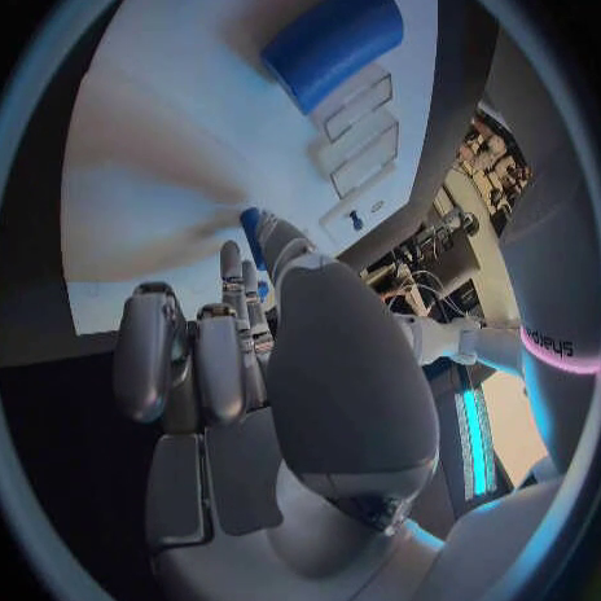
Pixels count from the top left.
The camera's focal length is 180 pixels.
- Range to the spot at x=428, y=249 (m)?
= 1.231
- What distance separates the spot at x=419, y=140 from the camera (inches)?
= 5.7
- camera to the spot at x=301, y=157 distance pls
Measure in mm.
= 116
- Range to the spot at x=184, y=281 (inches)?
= 6.3
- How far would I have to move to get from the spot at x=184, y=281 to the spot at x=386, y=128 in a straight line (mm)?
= 218
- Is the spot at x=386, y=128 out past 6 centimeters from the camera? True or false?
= True
